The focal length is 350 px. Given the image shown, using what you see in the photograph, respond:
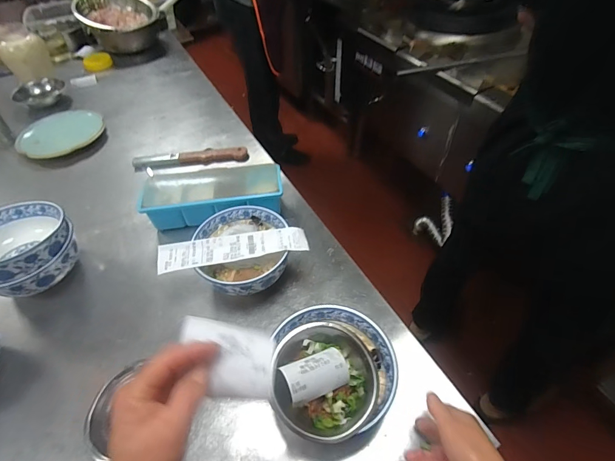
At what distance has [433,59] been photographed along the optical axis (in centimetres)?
118.0

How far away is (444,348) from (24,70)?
162.5 cm

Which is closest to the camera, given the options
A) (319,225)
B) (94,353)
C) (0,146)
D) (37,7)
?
(94,353)

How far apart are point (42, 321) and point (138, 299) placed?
0.526ft

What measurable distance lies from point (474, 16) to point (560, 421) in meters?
1.443

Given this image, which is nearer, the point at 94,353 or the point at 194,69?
the point at 94,353

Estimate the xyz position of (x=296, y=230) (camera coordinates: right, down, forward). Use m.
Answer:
(-0.019, 0.000, 0.614)

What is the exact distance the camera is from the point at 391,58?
1349 mm

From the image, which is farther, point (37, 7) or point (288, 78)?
point (288, 78)

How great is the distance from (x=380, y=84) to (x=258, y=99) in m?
0.606

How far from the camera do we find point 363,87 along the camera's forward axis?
65.19 inches

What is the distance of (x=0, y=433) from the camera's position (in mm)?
487

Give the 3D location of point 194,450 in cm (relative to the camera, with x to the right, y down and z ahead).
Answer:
(-14.9, 29.1, 46.9)

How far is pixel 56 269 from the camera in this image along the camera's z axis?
0.608m

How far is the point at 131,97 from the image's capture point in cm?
110.0

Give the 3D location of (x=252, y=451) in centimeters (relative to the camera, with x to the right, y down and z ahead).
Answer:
(-7.2, 29.1, 46.7)

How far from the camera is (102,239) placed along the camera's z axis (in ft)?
2.367

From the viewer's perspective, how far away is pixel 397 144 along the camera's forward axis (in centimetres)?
155.5

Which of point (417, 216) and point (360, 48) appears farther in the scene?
point (417, 216)

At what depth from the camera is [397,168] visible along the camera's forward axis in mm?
1630

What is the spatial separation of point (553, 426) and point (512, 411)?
11.7cm

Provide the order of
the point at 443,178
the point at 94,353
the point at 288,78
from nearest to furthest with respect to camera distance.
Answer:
the point at 94,353 → the point at 443,178 → the point at 288,78

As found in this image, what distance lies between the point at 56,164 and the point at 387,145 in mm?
1256
